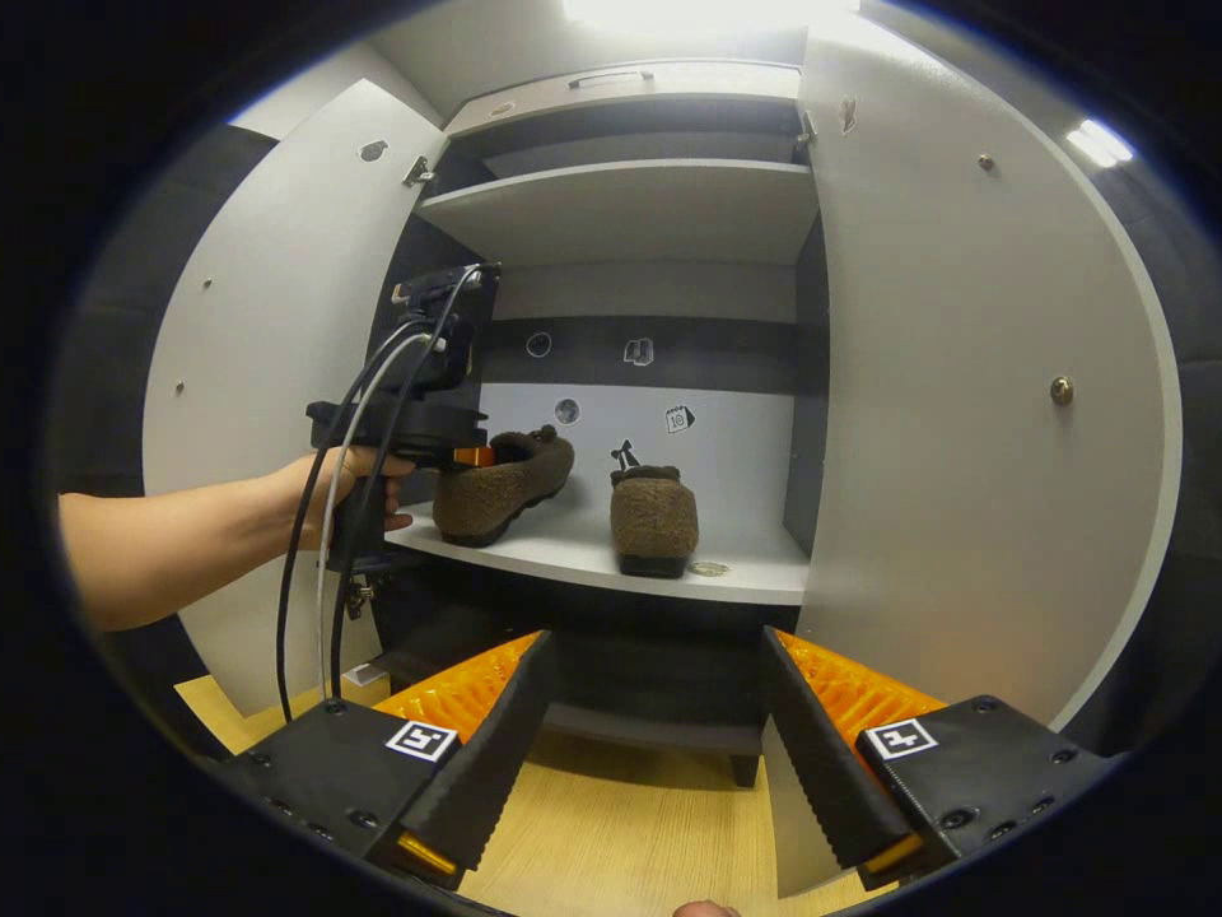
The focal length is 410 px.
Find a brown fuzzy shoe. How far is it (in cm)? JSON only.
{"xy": [652, 501], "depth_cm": 31.6}
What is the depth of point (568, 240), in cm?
49.1
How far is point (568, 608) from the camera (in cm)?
57.5
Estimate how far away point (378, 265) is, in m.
0.32
